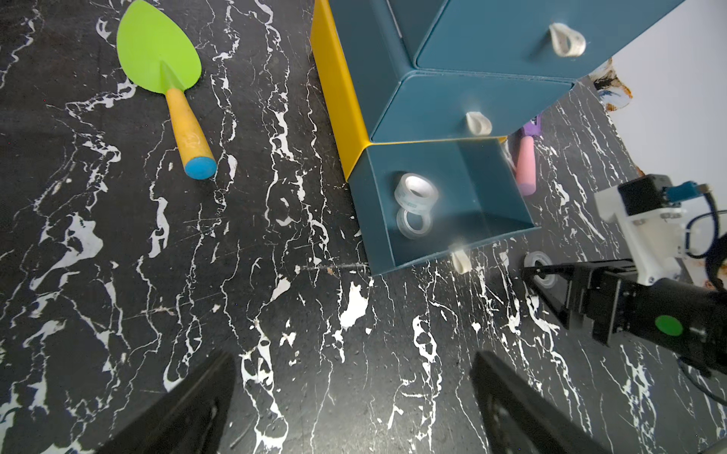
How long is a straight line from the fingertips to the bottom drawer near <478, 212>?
approximately 30.1 centimetres

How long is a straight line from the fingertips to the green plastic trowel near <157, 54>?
approximately 34.9 centimetres

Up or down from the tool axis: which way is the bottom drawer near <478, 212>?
down

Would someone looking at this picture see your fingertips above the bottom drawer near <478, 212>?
no

